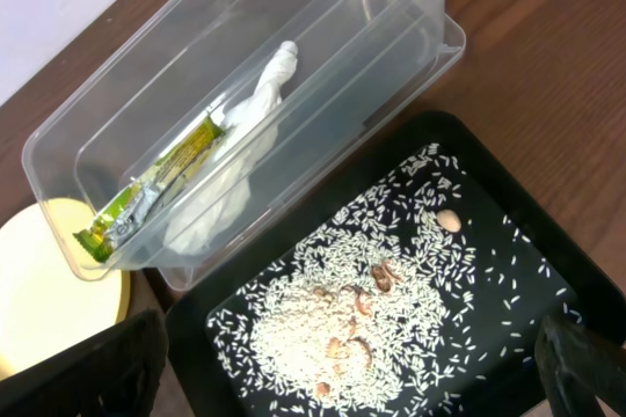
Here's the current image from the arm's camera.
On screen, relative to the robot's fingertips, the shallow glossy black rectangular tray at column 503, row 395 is lower.
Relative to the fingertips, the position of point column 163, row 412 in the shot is lower.
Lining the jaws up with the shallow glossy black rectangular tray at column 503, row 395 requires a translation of 0.102 m right and 0.143 m down.
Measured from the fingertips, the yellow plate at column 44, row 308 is 0.396 m away.
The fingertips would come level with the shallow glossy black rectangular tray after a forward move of 0.100 m.
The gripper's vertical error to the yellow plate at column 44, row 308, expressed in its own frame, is 0.166 m down.
